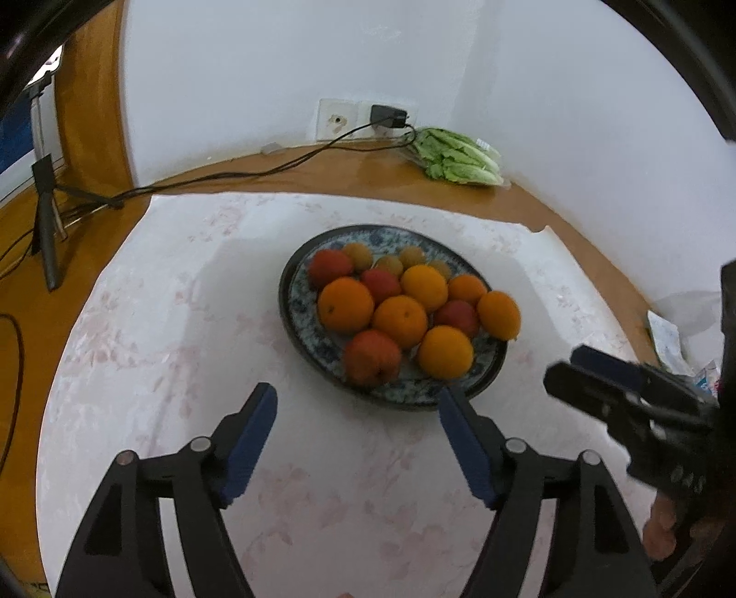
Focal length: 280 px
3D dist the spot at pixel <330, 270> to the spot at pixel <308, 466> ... 125 mm
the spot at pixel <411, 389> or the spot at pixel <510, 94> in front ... the spot at pixel <411, 389>
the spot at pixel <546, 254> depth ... 328 mm
